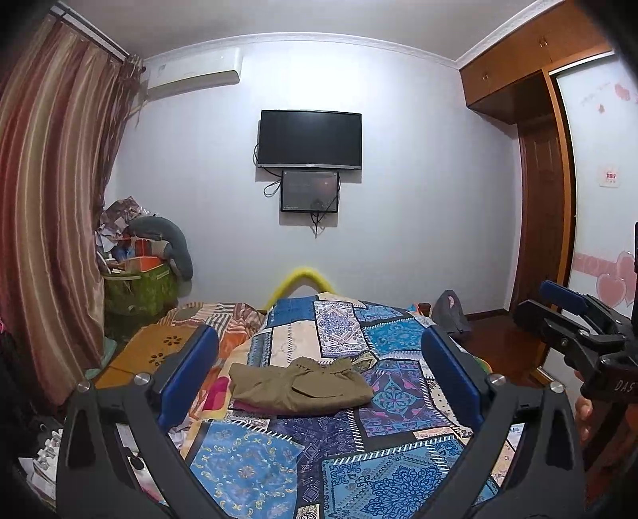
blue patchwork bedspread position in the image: (359, 459)
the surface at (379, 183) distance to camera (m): 1.76
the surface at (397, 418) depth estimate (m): 0.42
